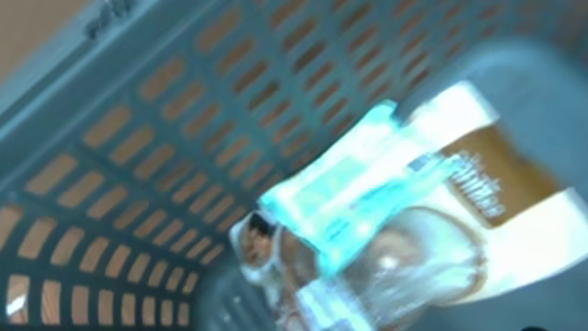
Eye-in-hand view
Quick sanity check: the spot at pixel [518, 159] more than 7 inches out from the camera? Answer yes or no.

Yes

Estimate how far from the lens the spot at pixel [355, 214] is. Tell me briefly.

The estimated depth of the spot at pixel [355, 214] from the camera is 14.0 inches.

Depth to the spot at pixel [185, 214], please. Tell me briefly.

From where the picture was taken, the spot at pixel [185, 214] is about 13.6 inches away.

